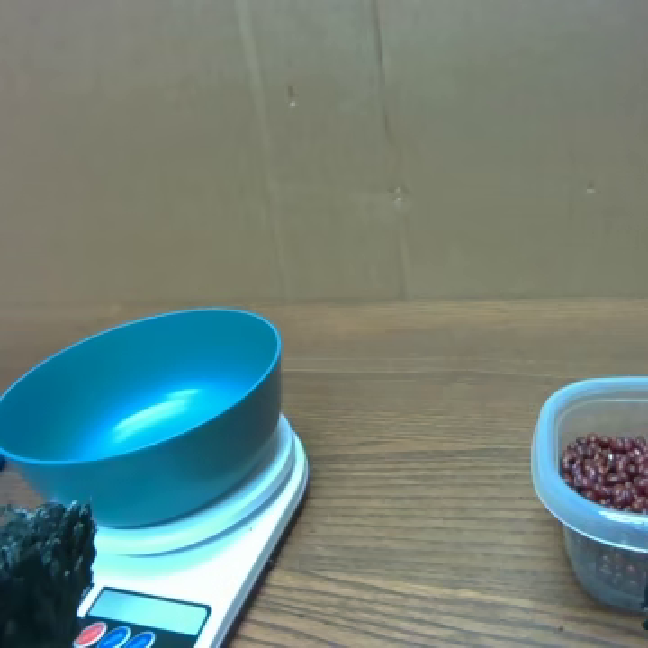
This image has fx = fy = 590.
Input: In a straight line, how far is the scale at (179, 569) from the fingertips?
[A] 0.511m
[B] 0.719m
[C] 0.363m
[D] 0.258m
Output: [D] 0.258m
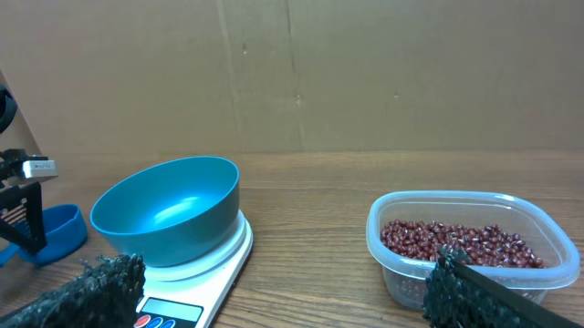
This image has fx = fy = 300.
Input: In a straight line, how far is the deep round blue bowl at (162, 215) from the fingertips?
[A] 0.354m
[B] 0.571m
Output: [A] 0.354m
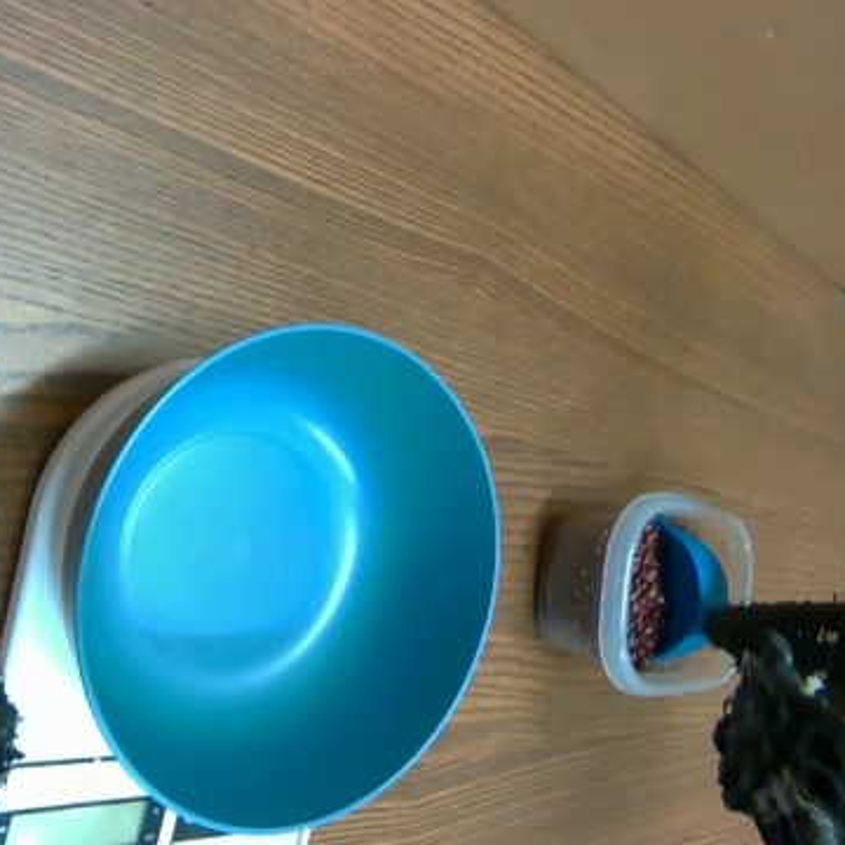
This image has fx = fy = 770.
Input: In a straight line, how far is the deep round blue bowl at (285, 597) from the fingertips?
[A] 0.137m
[B] 0.227m
Output: [B] 0.227m
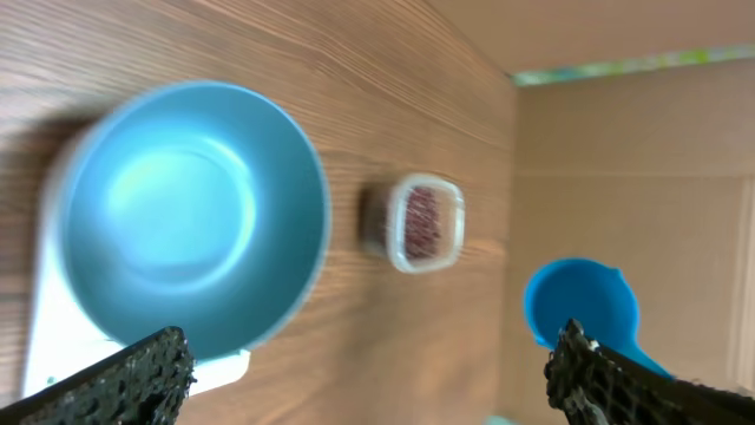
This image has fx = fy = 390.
Input: In a straight line, how far is the small blue scoop at (578, 289) from the fingertips?
[A] 0.653m
[B] 0.321m
Output: [B] 0.321m
